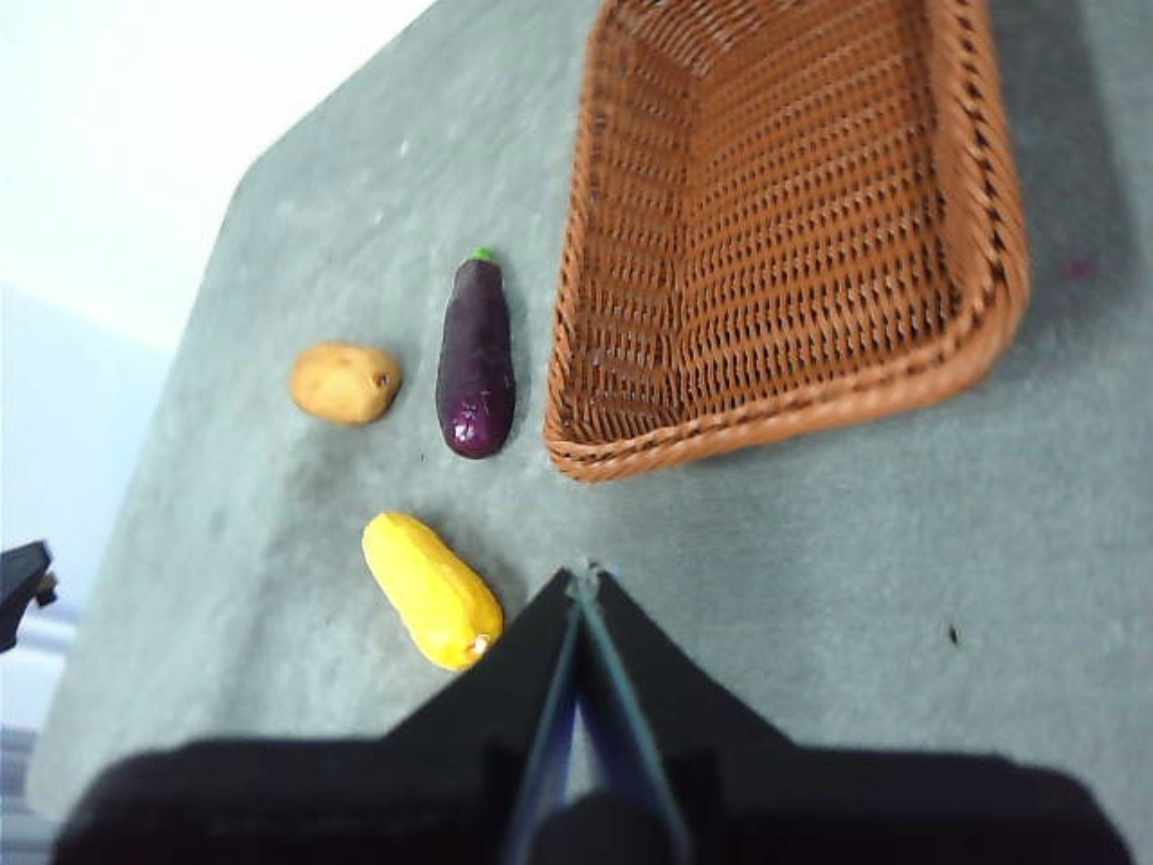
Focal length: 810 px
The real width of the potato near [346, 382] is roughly 70 millimeters.
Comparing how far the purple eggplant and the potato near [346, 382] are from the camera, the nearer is the purple eggplant.
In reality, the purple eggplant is 40 millimeters wide.
